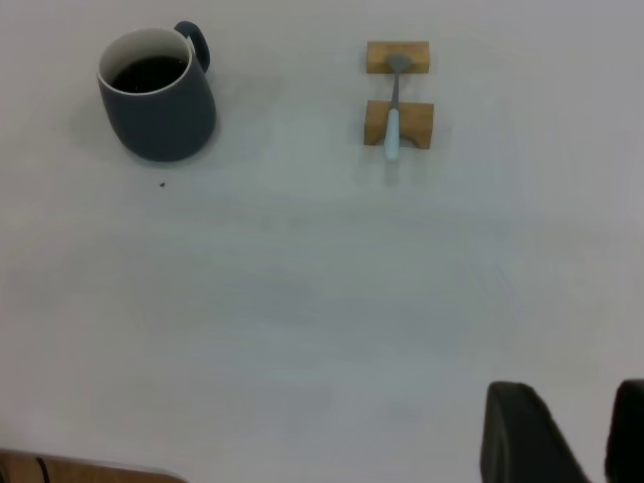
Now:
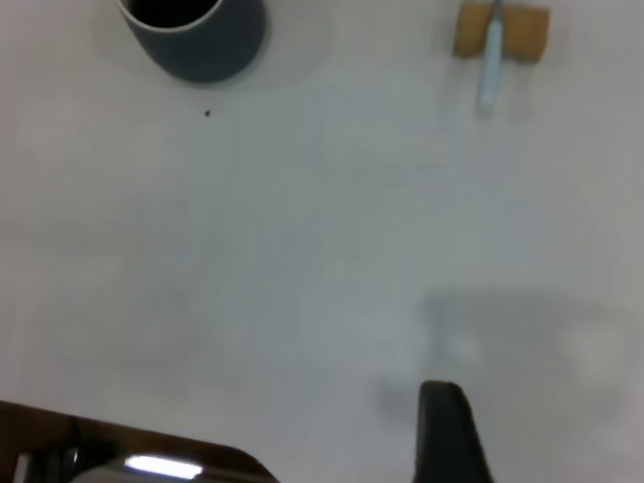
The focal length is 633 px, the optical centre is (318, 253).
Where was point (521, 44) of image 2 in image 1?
[413, 127]
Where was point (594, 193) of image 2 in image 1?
[485, 236]
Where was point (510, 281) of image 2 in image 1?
[425, 303]
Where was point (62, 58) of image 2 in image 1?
[40, 147]
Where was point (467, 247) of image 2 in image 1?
[385, 279]
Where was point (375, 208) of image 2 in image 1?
[306, 250]
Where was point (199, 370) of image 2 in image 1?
[138, 392]
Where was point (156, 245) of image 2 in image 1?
[106, 285]
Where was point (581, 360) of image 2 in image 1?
[493, 366]
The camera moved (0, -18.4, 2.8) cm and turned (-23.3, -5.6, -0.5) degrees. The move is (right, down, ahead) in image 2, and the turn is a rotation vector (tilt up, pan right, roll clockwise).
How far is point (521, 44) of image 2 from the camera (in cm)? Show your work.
Same point in image 1: (413, 127)
Lens distortion: small
Without the rotation = (413, 127) rotated by (23.3, 5.6, 0.5) degrees = (506, -189)
Disparity in y = -189 - 44 = -233 px
Pixels from centre = -189 - 253 = -442 px
Depth = (focal length * move down - pixels from centre * move ahead) / disparity = (633 * (-18.4) - (-442) * 2.8) / (-233) = (-11647.2 - (-1237.6)) / (-233) = -10409.6 / (-233) = 44.7 cm
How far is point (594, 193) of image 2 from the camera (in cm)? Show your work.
Same point in image 1: (485, 236)
Lens distortion: small
Without the rotation = (485, 236) rotated by (23.3, 5.6, 0.5) degrees = (577, -44)
Disparity in y = -44 - 193 = -237 px
Pixels from centre = -44 - 253 = -297 px
Depth = (focal length * move down - pixels from centre * move ahead) / disparity = (633 * (-18.4) - (-297) * 2.8) / (-237) = (-11647.2 - (-831.6)) / (-237) = -10815.6 / (-237) = 45.6 cm
